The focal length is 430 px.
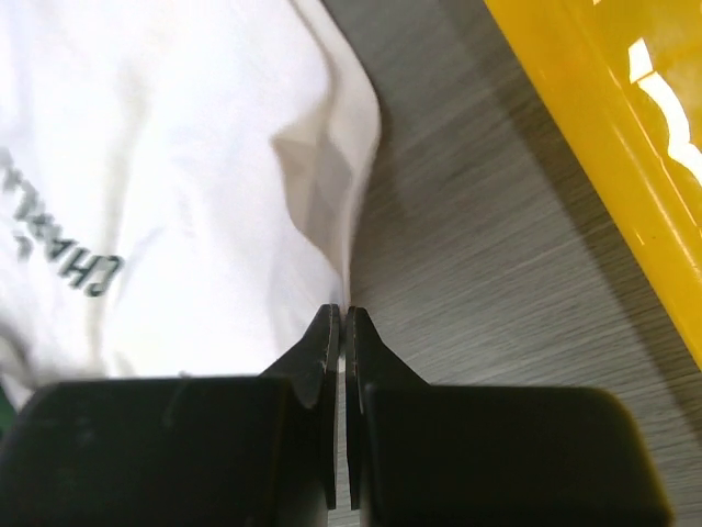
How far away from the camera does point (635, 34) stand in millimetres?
134

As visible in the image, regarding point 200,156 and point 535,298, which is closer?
point 535,298

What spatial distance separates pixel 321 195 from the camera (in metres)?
0.198

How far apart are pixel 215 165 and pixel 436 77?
0.113 meters

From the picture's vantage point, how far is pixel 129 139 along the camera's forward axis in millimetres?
225

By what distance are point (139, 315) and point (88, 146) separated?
0.342 feet

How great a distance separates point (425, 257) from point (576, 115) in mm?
98

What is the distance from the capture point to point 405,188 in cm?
18.1

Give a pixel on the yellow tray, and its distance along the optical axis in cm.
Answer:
(592, 121), 9.6 cm

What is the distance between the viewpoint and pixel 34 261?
0.936 feet

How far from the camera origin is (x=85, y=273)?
27.1cm

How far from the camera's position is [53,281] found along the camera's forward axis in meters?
0.285

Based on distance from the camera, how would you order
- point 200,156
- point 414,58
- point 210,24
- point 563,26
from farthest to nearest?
point 200,156 > point 210,24 > point 414,58 > point 563,26

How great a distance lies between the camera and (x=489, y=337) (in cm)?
18.9

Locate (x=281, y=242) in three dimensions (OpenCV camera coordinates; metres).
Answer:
(-0.036, -0.010, 0.215)

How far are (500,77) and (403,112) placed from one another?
1.50 inches

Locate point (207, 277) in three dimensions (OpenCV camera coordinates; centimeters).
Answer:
(-8.1, 0.8, 24.0)

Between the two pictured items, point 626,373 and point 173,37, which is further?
point 173,37
